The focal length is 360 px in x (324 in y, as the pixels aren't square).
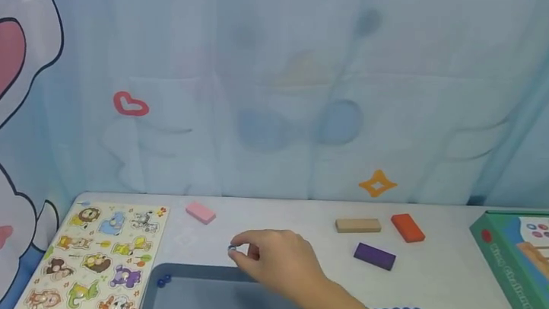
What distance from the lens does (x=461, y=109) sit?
0.65m

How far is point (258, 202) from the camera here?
80.0 centimetres

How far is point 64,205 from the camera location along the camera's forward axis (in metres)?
0.74

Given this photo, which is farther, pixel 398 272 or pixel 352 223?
pixel 352 223

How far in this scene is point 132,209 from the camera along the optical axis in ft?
2.45

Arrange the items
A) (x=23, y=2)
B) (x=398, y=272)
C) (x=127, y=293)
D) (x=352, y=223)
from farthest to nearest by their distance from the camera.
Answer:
1. (x=352, y=223)
2. (x=398, y=272)
3. (x=127, y=293)
4. (x=23, y=2)

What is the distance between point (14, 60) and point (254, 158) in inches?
18.20

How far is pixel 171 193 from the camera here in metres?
0.80

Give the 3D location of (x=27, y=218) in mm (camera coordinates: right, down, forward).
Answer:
(-436, 126, 565)

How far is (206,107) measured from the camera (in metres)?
0.65

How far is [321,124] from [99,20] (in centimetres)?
41.5

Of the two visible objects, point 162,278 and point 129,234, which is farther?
point 129,234

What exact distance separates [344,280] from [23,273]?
22.62 inches

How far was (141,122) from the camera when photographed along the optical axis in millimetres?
664

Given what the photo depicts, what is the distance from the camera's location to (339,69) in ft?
1.98

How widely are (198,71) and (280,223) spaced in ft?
1.18

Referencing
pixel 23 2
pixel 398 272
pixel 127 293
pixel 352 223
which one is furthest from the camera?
pixel 352 223

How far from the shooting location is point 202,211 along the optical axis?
74.7 centimetres

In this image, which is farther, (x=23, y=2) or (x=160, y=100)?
(x=160, y=100)

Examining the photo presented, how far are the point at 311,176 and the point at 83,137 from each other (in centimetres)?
46.6

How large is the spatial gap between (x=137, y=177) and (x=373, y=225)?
0.49 meters

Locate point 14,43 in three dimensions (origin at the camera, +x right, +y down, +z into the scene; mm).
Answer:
(-383, -187, 474)

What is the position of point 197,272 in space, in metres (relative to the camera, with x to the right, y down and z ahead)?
(-0.135, 0.235, 0.631)
